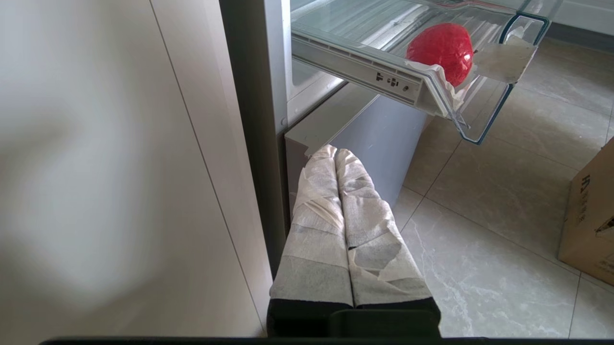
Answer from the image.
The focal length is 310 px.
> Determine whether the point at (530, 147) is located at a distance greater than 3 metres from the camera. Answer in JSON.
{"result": false}
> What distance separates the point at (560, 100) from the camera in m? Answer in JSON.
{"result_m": 1.81}
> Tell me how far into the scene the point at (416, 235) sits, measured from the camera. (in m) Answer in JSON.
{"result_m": 1.24}
